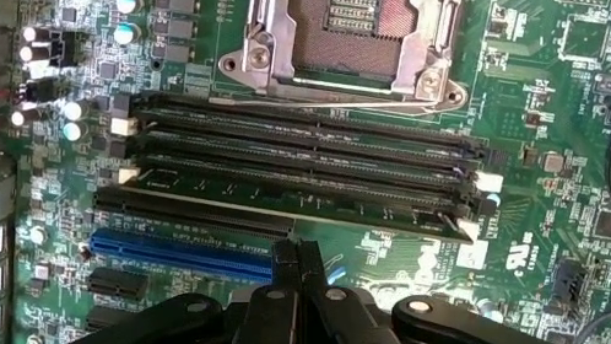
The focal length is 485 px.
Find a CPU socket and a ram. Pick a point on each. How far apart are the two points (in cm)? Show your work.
CPU socket: pixel (350, 12), depth ≈ 19.5 cm
Ram: pixel (292, 186), depth ≈ 20.7 cm
Gap across the image ≈ 7.5 cm
Depth gap = 20.7 − 19.5 = 1.2 cm
Total distance = √(gap across the image² + depth gap²) = √(7.5² + 1.2²) = 7.6 cm
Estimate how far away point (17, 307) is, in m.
0.238
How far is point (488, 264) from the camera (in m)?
0.208
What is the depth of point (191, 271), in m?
0.225
